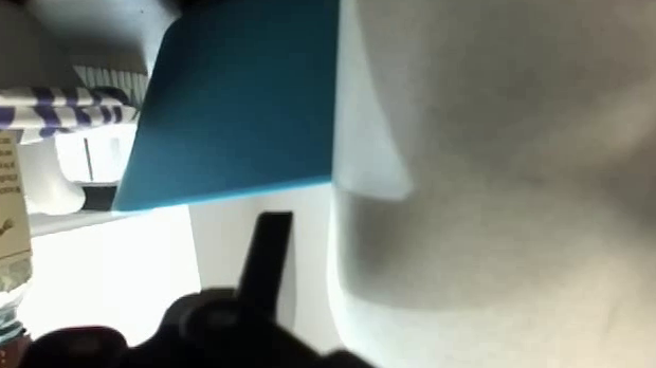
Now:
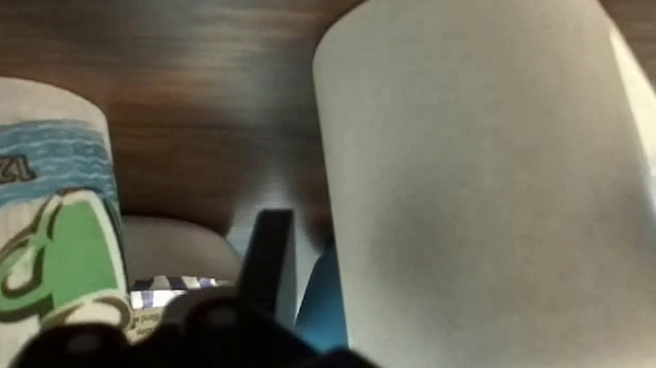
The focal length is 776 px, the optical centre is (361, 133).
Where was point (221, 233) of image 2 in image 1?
[17, 0]
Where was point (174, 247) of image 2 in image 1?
out of view
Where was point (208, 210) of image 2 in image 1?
out of view
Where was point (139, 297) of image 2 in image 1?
out of view
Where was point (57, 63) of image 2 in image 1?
out of view
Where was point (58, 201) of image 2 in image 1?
out of view
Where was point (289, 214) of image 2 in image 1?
on the gripper
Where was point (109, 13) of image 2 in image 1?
out of view
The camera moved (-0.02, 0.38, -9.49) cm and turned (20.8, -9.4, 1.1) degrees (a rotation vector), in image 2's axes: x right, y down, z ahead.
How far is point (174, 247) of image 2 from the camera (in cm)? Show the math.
In image 1: out of view, so can't triangulate
Estimated depth ≈ 28.4 cm
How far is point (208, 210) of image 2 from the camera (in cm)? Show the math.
In image 1: out of view, so can't triangulate
Estimated depth ≈ 29.9 cm
